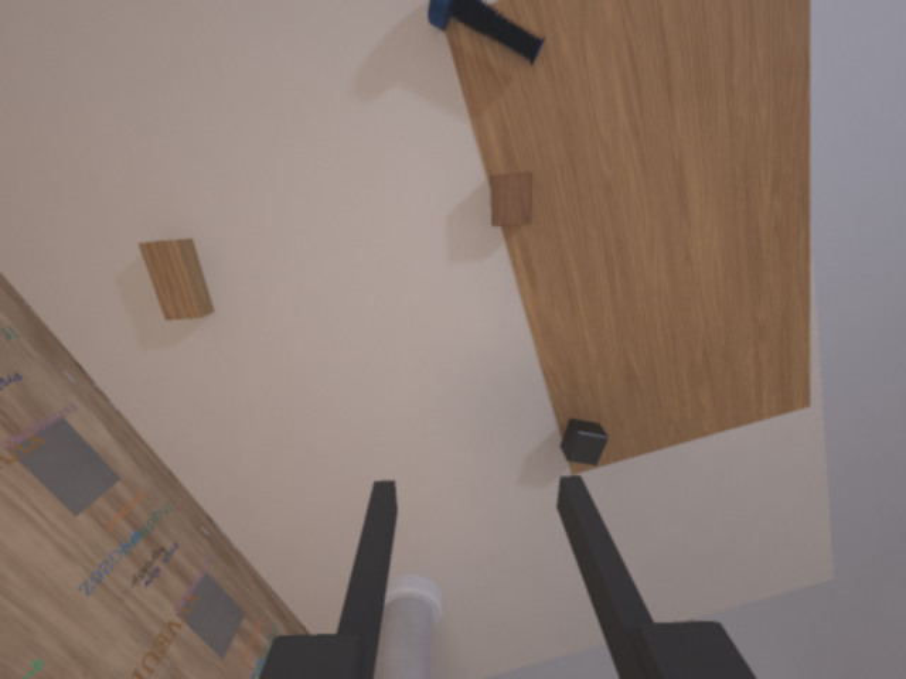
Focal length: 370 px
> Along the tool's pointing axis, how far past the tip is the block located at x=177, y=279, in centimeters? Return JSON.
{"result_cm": 22.7}
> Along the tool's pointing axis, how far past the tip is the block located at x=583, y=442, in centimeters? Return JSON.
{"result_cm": 21.9}
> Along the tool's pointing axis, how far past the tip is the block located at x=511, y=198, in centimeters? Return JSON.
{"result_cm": 22.7}
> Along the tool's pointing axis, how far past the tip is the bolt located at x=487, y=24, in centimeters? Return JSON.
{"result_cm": 22.4}
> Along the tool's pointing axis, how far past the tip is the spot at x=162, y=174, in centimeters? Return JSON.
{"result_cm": 25.0}
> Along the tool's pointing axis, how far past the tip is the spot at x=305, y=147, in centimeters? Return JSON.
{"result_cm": 25.0}
